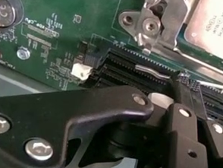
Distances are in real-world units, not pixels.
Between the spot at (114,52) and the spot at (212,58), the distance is 51 millimeters.
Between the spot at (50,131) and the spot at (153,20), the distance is 83 millimeters.
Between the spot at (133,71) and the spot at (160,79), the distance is 16 millimeters.
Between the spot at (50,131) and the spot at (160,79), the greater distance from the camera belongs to the spot at (160,79).
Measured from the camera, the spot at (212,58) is 147 millimeters away.
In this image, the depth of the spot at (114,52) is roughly 162 millimeters.
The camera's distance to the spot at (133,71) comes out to 169 millimeters.
